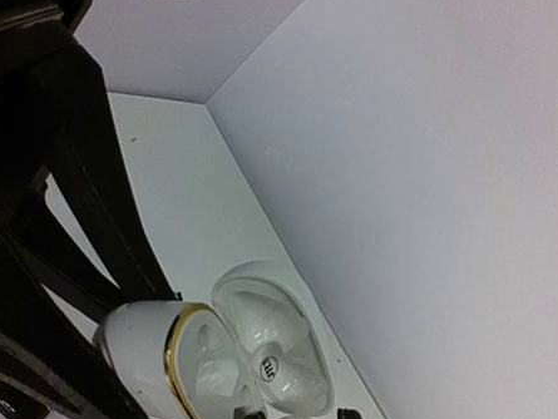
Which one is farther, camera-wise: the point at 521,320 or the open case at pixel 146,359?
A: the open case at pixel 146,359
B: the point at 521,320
B
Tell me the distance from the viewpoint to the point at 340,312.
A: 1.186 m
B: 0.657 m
B
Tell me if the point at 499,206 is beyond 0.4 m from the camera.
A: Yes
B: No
A
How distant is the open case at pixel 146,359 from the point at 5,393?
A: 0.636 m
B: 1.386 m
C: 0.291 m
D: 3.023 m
C
